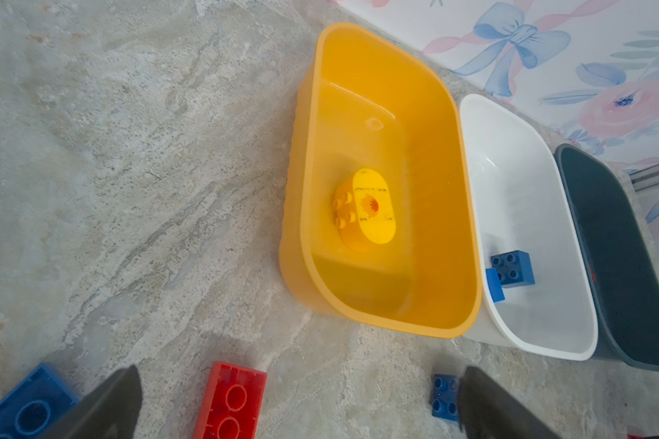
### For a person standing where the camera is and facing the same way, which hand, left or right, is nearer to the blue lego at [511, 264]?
right

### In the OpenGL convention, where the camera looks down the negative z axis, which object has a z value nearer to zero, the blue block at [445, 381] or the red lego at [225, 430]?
the red lego

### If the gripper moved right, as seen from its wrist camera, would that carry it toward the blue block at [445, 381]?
yes

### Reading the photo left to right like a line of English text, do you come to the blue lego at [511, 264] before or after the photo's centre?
after

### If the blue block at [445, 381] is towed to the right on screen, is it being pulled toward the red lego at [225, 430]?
no

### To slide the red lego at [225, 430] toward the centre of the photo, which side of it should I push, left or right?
left

